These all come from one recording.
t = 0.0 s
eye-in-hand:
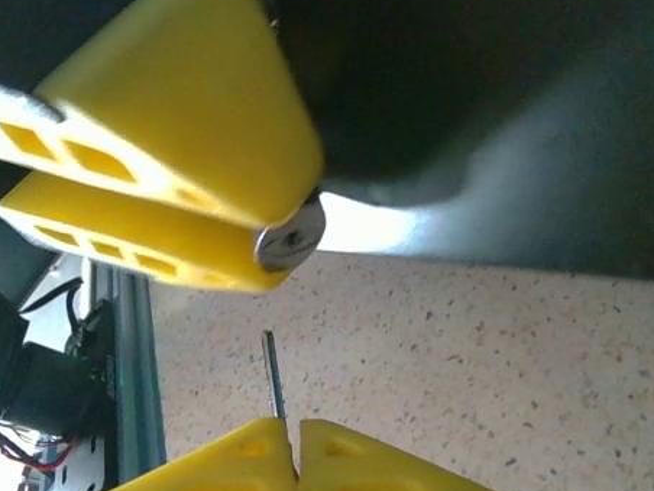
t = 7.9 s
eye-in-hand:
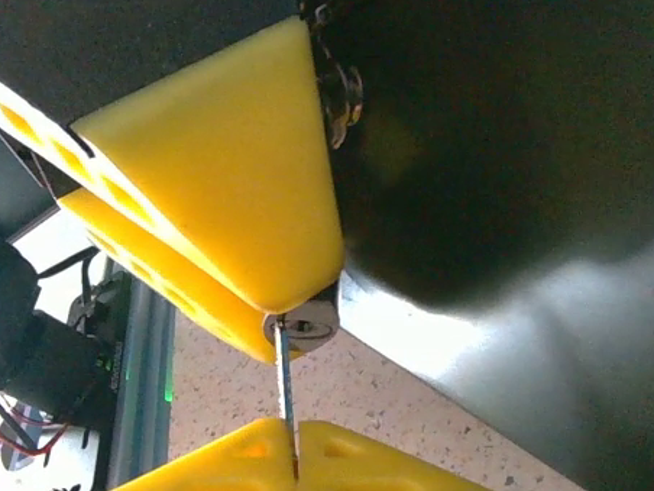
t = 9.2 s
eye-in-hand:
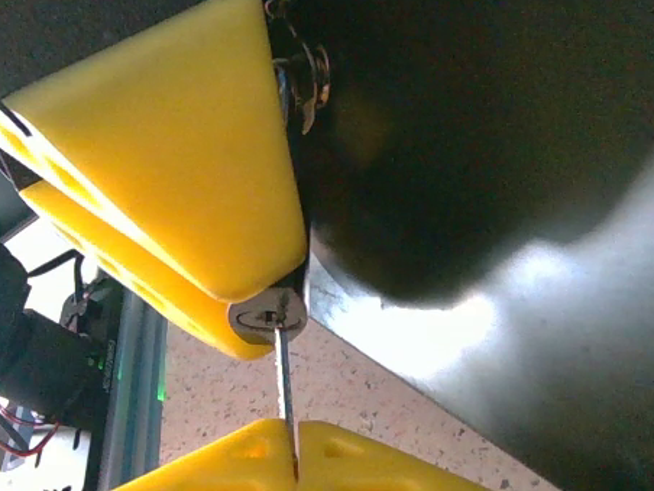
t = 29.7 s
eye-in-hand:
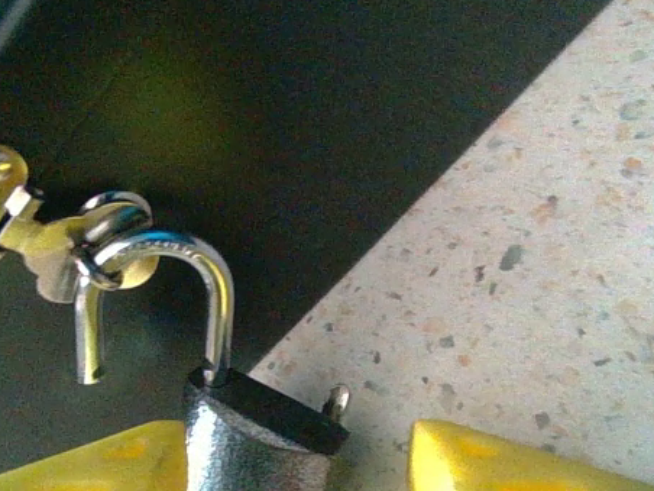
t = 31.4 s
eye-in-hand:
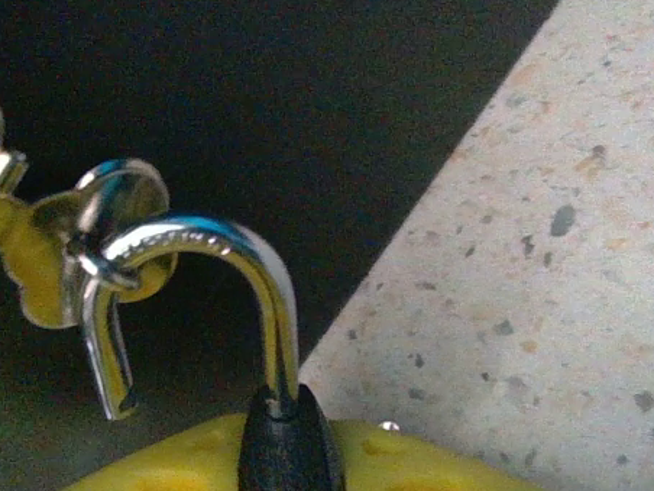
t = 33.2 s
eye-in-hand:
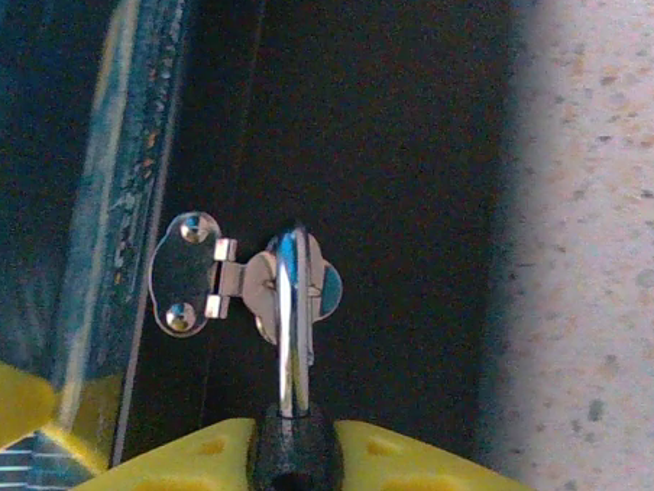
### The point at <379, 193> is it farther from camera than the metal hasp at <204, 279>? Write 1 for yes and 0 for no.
1

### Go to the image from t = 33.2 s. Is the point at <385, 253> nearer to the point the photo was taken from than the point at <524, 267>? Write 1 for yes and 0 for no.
1

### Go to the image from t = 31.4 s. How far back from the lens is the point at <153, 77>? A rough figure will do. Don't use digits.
Sixty-nine millimetres.

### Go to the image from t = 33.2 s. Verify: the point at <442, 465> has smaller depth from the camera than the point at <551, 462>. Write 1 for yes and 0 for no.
1

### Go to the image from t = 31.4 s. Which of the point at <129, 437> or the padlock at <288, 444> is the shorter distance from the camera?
The padlock at <288, 444>.

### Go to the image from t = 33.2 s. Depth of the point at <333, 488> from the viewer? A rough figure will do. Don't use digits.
Sixty-seven millimetres.

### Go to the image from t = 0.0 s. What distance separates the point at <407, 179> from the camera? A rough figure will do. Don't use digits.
One hundred five millimetres.

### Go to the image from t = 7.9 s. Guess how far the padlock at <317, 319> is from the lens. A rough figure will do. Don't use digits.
Ninety-seven millimetres.

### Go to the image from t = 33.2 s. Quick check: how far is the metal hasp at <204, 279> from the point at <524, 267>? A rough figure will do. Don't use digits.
Ninety-eight millimetres.

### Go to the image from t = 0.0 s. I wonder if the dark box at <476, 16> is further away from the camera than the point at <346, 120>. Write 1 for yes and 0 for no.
0

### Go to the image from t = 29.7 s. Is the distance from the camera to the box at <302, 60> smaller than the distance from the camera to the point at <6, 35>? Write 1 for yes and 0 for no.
0

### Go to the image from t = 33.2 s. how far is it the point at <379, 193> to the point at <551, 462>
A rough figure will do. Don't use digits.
Eighty-two millimetres.

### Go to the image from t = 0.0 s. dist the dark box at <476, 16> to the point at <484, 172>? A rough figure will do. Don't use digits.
Twenty-five millimetres.

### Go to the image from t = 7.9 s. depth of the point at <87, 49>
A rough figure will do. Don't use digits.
Seventy-two millimetres.

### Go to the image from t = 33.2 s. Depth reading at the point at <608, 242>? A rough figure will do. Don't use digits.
One hundred forty-six millimetres.

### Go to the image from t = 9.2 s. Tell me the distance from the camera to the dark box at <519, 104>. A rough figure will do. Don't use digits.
Sixty-three millimetres.

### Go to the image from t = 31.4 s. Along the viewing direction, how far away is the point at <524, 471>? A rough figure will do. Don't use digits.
Eighty-six millimetres.

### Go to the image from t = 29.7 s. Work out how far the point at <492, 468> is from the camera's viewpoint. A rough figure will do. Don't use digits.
Seventy-four millimetres.

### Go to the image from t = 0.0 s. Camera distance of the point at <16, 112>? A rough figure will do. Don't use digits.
Seventy millimetres.

